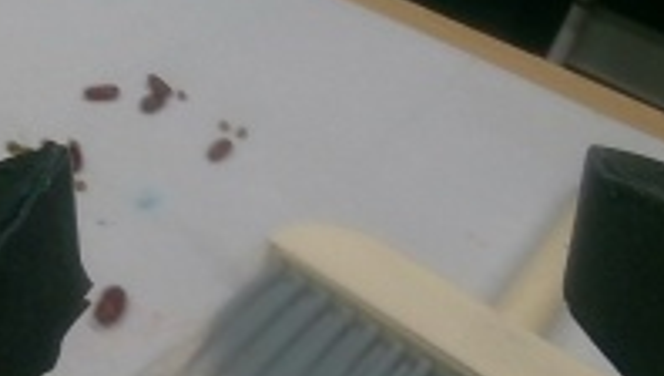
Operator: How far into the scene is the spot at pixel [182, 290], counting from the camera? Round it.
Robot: The camera is 25cm from the spot at pixel [182, 290].
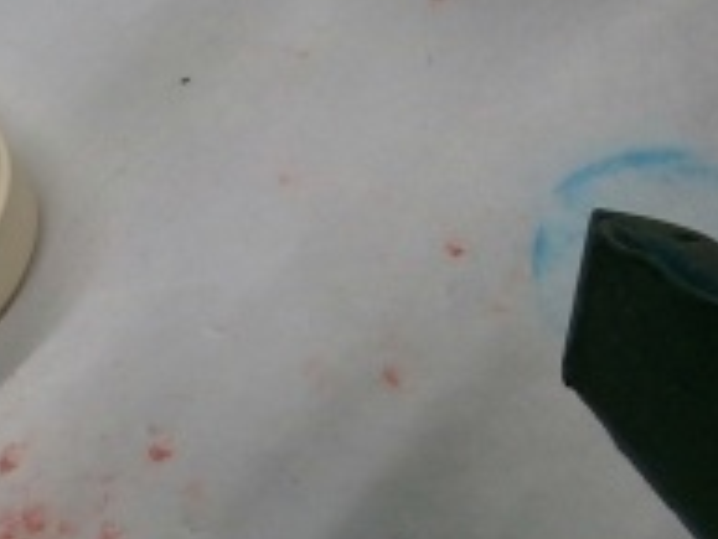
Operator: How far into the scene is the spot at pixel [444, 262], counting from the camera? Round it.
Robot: The camera is 16cm from the spot at pixel [444, 262].
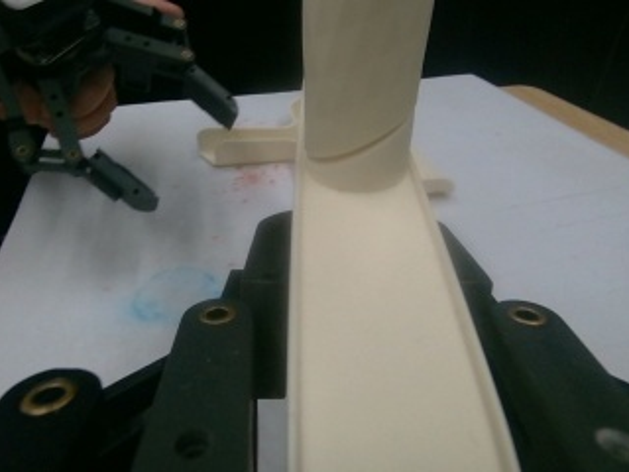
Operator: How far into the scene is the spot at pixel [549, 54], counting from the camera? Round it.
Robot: The camera is 124cm from the spot at pixel [549, 54].
